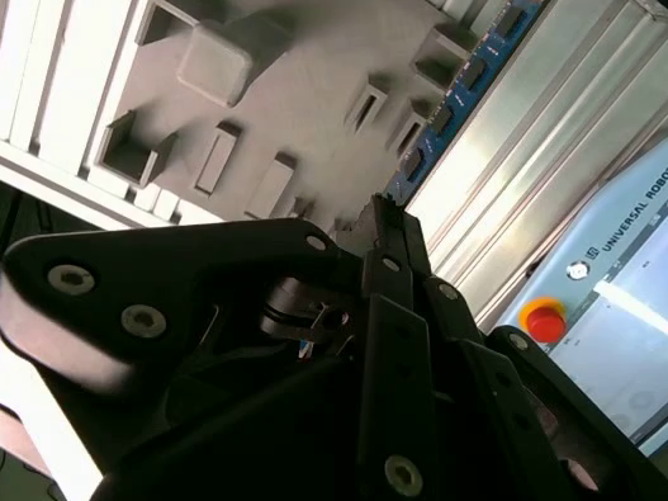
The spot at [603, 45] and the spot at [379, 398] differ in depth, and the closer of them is the spot at [379, 398].
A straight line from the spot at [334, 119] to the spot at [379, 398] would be 31.8 cm long.
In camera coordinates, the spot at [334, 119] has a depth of 37.1 cm.
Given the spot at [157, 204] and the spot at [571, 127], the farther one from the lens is the spot at [157, 204].
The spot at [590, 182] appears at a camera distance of 38.6 cm.
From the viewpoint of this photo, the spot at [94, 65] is 37.0 cm away.
